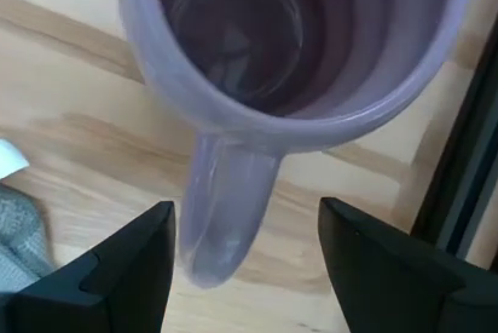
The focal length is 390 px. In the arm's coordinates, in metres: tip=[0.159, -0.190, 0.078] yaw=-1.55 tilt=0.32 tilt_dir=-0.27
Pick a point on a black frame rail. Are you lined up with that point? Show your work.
Black frame rail: at (496, 119)
Going straight down, the gripper lands at: (214, 178)
Gap right in the image ≈ 0.147 m
Gap up in the image ≈ 0.030 m
Image right, in the arm's axes = (cos(yaw), sin(yaw)) = (cos(-1.55), sin(-1.55)) = (0.021, -1.000)
Image up, in the arm's axes = (-sin(yaw), cos(yaw)) = (1.000, 0.021)
Move = gap right × image right + gap up × image up = 0.147 × (0.021, -1.000) + 0.030 × (1.000, 0.021) = (0.033, -0.146) m
Goal = tip + move = (0.159, -0.190) + (0.033, -0.146) = (0.192, -0.336) m
Distance to move = √(0.033² + (-0.146)²) = 0.150 m
Lined up (within 0.02 m)? 0.150 ≥ 0.02, so no
